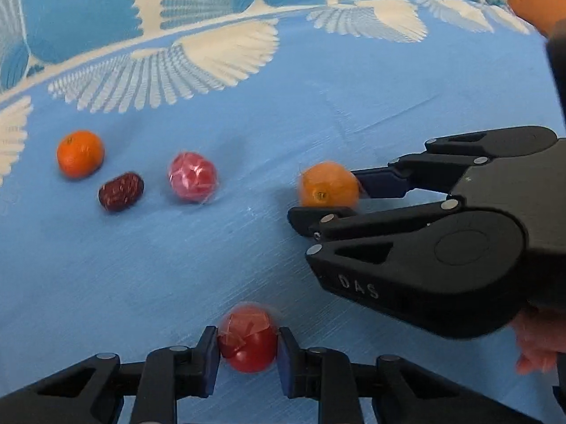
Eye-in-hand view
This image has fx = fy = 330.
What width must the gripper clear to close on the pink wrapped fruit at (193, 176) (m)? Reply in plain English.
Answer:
The estimated width of the pink wrapped fruit at (193, 176) is 0.031 meters.
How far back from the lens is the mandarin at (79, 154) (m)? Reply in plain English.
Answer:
The z-distance from the camera to the mandarin at (79, 154) is 0.216 meters.
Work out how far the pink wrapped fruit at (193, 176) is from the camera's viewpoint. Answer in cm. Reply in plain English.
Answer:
The pink wrapped fruit at (193, 176) has a depth from the camera of 19.9 centimeters.
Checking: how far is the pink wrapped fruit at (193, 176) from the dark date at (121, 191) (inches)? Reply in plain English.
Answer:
Straight-line distance, the pink wrapped fruit at (193, 176) to the dark date at (121, 191): 2.0 inches.
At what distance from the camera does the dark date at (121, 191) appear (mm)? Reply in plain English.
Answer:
The distance between the lens and the dark date at (121, 191) is 204 millimeters.
